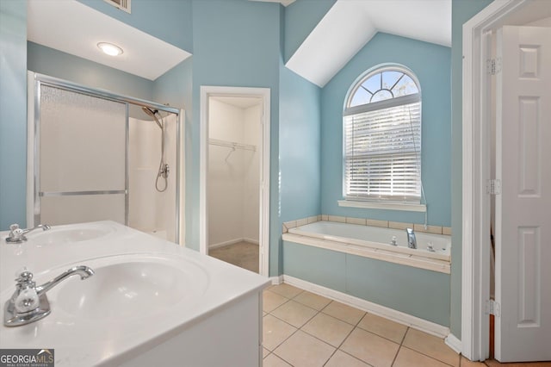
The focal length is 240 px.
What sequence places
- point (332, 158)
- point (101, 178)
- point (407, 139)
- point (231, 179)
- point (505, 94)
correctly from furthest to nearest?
point (231, 179) > point (332, 158) > point (407, 139) > point (101, 178) > point (505, 94)

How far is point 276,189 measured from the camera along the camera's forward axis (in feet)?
8.57

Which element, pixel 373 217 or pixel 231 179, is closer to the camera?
pixel 373 217

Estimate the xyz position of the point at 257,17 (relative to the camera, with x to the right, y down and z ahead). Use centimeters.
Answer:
(-19, -180, 258)

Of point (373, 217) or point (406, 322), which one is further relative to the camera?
point (373, 217)

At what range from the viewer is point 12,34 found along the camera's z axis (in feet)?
5.52

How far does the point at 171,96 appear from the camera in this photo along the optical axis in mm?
2902

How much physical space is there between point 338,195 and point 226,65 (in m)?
2.10

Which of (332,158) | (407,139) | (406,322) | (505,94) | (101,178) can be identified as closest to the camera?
(505,94)

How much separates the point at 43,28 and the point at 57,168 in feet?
4.32

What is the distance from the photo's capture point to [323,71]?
3.08m

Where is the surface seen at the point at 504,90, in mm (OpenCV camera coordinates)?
(1404, -568, 1461)

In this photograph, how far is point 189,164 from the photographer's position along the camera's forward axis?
8.59 feet

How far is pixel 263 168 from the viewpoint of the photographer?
2.63 metres

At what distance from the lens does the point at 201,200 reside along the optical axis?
260cm

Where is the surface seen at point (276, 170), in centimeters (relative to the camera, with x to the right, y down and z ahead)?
(1, -15, 262)

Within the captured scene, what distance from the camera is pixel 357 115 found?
311 centimetres

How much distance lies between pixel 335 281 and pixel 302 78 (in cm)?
237

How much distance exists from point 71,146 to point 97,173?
30cm

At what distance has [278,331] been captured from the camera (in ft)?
5.96

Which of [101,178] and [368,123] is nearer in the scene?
[101,178]

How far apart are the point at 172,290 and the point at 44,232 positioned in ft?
3.55

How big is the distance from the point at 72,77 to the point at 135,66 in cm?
66
